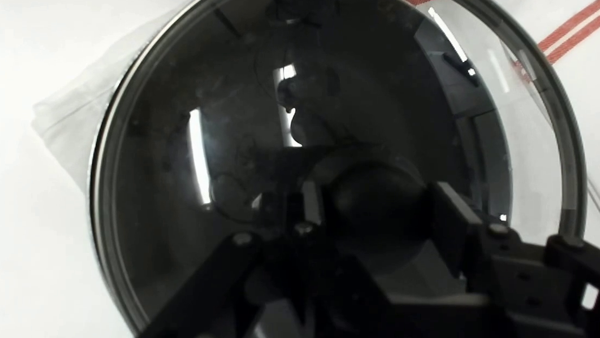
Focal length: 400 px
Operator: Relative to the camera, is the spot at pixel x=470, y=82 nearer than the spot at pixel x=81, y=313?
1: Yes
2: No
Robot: 1
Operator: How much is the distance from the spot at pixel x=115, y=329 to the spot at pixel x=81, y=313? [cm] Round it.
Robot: 3 centimeters.
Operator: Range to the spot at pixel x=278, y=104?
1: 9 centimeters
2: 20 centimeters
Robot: 2
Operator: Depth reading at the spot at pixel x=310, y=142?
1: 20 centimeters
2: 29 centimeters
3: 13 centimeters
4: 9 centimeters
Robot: 1
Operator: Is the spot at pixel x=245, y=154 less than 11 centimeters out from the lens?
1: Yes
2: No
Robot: 2
